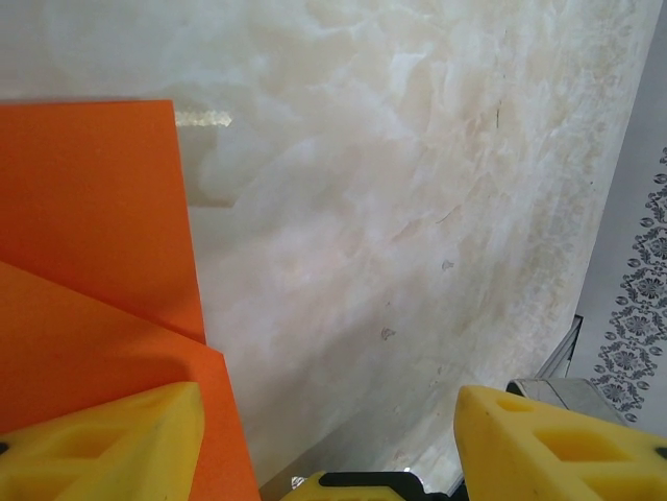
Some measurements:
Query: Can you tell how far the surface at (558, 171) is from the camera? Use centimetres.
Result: 31.4 centimetres, roughly.
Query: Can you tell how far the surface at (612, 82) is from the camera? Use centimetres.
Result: 37.0 centimetres, roughly.
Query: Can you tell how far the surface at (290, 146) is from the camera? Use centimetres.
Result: 11.2 centimetres, roughly.
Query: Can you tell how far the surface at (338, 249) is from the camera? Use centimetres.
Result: 14.0 centimetres, roughly.
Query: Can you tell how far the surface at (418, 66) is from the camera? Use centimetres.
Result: 14.6 centimetres, roughly.
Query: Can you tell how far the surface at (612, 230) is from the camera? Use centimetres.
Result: 56.9 centimetres, roughly.
